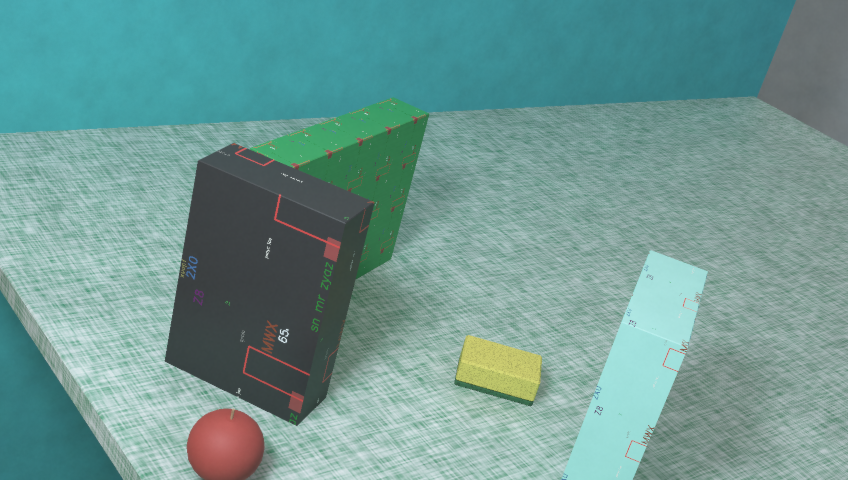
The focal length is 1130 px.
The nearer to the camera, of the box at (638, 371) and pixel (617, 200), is the box at (638, 371).
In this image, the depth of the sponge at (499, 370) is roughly one hundred twenty-two centimetres.
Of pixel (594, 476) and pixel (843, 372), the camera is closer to pixel (594, 476).
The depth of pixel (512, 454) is one hundred fifteen centimetres.
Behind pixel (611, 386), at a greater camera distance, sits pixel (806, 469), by twenty-four centimetres.
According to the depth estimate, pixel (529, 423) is one hundred twenty-one centimetres from the camera.
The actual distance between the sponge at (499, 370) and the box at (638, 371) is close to twenty-five centimetres.
